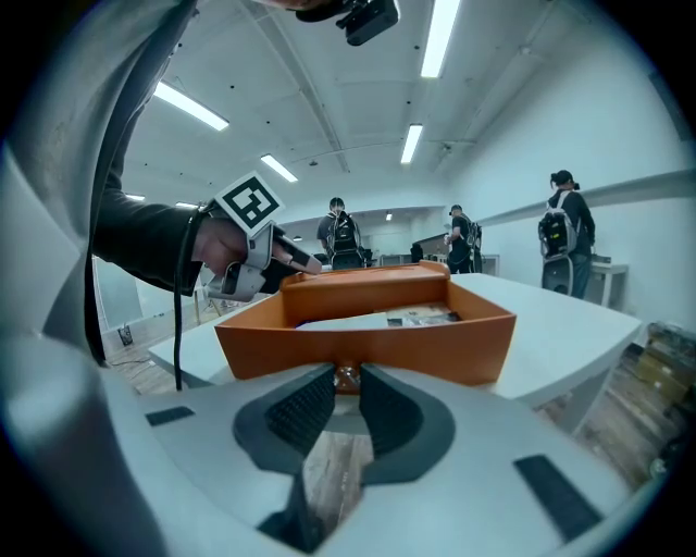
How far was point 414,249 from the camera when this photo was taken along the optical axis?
200.10 inches

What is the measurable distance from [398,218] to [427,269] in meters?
5.346

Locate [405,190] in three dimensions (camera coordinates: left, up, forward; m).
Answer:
(-1.495, 2.497, 4.016)

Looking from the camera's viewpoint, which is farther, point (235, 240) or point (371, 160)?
point (371, 160)

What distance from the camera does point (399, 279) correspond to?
201 mm

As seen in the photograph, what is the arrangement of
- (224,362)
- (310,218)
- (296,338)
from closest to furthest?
(296,338) < (224,362) < (310,218)

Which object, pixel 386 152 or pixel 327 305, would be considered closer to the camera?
pixel 327 305

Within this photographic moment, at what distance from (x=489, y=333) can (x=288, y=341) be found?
5.88 inches

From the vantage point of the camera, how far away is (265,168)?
3.426 m

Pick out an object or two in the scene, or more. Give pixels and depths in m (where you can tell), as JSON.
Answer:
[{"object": "small knob", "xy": [348, 376]}, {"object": "orange box", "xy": [435, 346], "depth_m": 0.103}]

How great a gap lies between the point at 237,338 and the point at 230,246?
0.105m

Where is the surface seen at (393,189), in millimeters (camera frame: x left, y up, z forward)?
(-1171, 2530, 4060)

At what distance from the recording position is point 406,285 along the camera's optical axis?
19.9 centimetres

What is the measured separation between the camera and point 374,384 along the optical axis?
0.291 feet

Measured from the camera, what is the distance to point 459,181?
123.31 inches

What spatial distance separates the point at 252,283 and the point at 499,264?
3.740 metres

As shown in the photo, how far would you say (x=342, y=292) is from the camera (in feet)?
0.715

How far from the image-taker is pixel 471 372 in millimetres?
103
